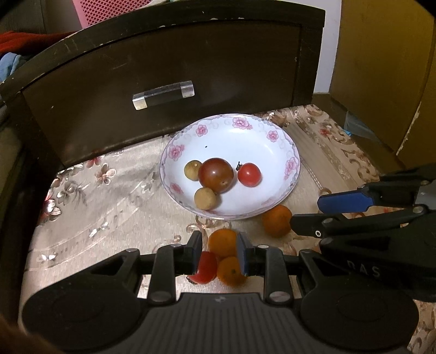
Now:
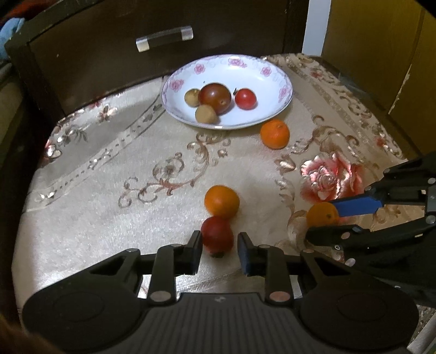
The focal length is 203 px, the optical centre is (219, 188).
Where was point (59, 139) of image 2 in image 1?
[59, 195]
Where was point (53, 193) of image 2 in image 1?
[54, 256]
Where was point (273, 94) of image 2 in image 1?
[279, 168]
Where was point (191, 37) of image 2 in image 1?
[192, 94]
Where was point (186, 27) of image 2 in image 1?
[186, 83]
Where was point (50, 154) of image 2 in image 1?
[49, 210]
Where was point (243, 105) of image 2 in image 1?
[246, 182]
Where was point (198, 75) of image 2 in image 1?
[200, 138]
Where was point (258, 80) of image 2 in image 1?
[264, 147]
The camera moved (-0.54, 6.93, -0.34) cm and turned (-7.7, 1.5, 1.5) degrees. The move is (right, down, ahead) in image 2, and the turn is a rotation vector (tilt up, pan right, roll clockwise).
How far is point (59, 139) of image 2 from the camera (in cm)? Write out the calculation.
In image 1: (59, 195)
Lens distortion: too large to triangulate
Depth ≈ 26.8 cm
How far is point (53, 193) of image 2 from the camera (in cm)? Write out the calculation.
In image 1: (54, 256)
Lens distortion: too large to triangulate
Depth ≈ 21.4 cm
